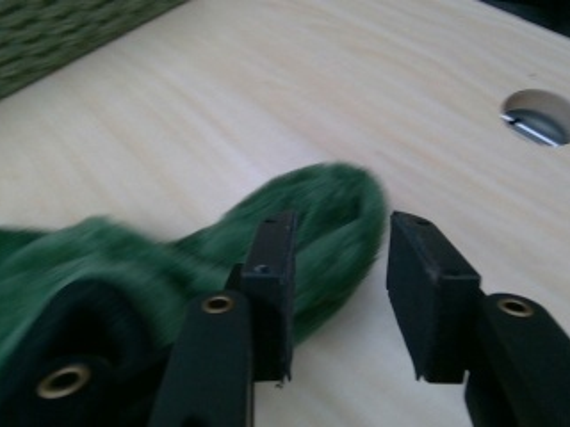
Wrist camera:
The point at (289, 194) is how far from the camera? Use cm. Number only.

19.3

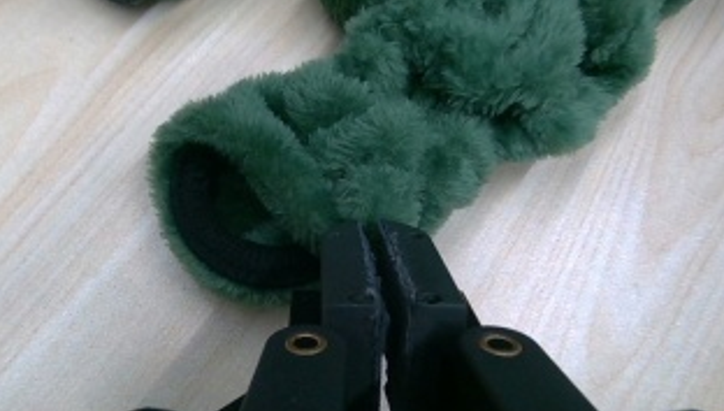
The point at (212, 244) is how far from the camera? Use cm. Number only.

11.7

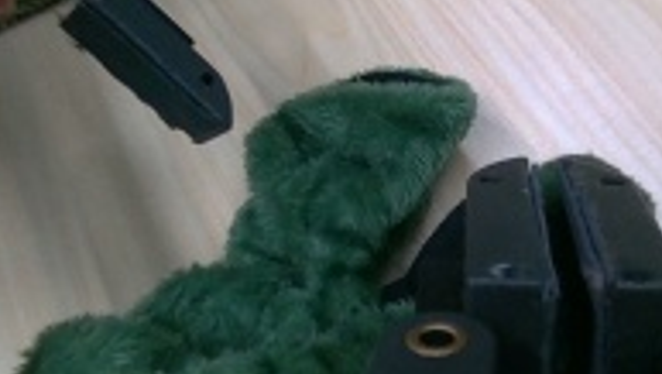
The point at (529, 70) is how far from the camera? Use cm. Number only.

23.0

